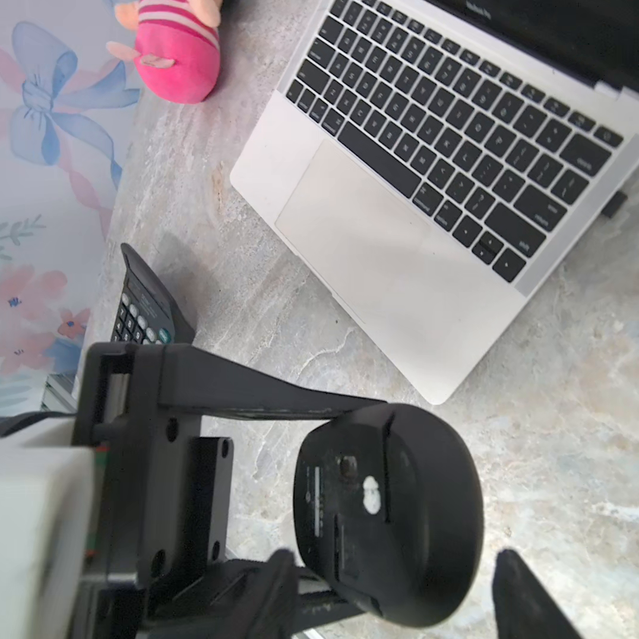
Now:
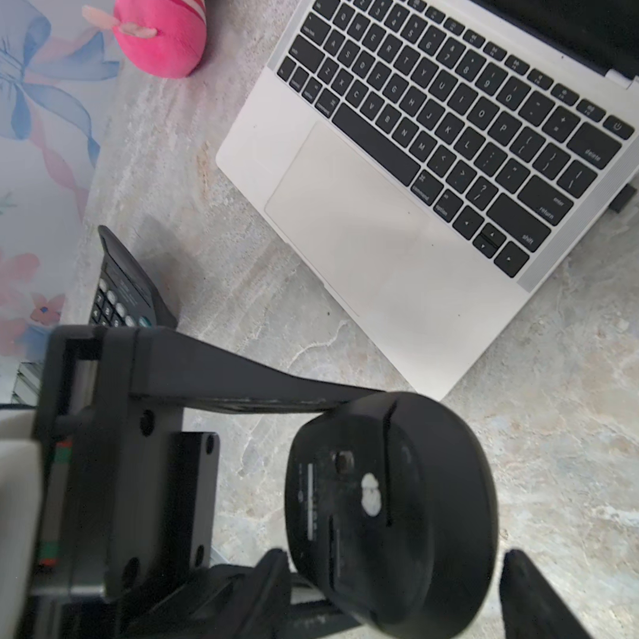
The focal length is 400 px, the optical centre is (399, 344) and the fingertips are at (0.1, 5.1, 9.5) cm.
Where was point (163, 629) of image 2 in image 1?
[186, 614]
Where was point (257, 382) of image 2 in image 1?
[270, 392]
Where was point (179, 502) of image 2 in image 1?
[194, 496]
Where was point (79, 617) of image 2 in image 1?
[112, 602]
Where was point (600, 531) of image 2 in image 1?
[601, 527]
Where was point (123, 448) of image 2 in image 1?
[152, 453]
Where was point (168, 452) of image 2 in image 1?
[188, 455]
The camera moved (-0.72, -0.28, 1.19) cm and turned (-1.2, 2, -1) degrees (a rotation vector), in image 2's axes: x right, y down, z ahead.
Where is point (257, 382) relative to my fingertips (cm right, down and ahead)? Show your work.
Same point in image 1: (270, 392)
Lens distortion: small
Without the rotation = (270, 392) rotated by (1.2, -2, 1) degrees = (254, 382)
Parallax in x = 254 − 257 = -3 px, too small to triangulate
Depth by eye ≈ 12.7 cm
Right of the camera = (x − centre x) × depth ÷ focal length = (257 − 399) × 12.7 ÷ 400 = -4.5 cm
Down from the camera = (y − centre y) × depth ÷ focal length = (382 − 344) × 12.7 ÷ 400 = 1.2 cm
Offset = (right, down, depth) − fingertips = (-4.5, 1.2, 12.7) − (0.1, 5.1, 9.5) = (-4.6, -3.9, 3.2) cm
Between the fingers? no
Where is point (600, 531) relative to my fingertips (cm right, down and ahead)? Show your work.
Same point in image 1: (601, 527)
Lens distortion: small
Without the rotation = (601, 527) rotated by (1.2, -2, 1) degrees = (579, 517)
Parallax in x = 579 − 600 = -21 px
Pixels from centre = 579 − 399 = 180 px
Depth = (focal length × move right − pixels from centre × move ahead) ÷ parallax = (400 × (-0.72) − 180 × 1.19) ÷ (-21) = (-288 − 214.2) ÷ (-21) = -502.2 ÷ (-21) = 23.9 cm
Right of the camera ≈ 12.1 cm
Down from the camera ≈ 10.5 cm
Offset = (right, down, depth) − fingertips = (12.1, 10.5, 23.9) − (0.1, 5.1, 9.5) = (12.0, 5.4, 14.4) cm
Between the fingers? no
